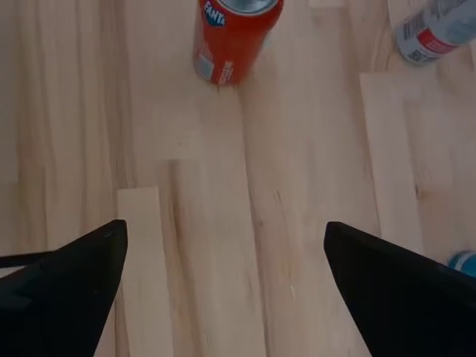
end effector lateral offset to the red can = 0.5 inches right.
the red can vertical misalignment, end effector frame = 3.4 inches up.
